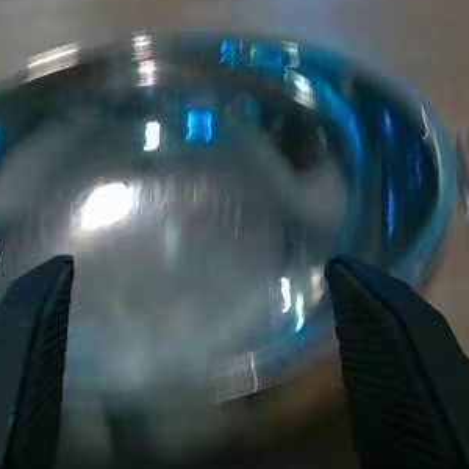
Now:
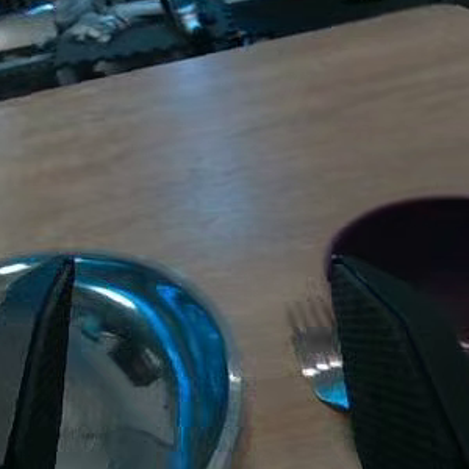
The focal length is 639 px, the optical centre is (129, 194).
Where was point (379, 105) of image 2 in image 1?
out of view
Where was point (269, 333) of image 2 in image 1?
hidden
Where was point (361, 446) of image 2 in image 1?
on the gripper
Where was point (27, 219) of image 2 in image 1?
[154, 26]
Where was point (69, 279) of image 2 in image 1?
on the gripper
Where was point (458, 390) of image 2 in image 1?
on the gripper
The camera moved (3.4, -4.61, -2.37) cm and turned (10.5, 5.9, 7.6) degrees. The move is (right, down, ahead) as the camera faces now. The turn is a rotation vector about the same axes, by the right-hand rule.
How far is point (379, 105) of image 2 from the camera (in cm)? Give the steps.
In image 1: out of view, so can't triangulate
Depth ≈ 48.1 cm
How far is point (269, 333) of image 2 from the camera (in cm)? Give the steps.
In image 1: hidden, so can't triangulate
Depth ≈ 27.8 cm
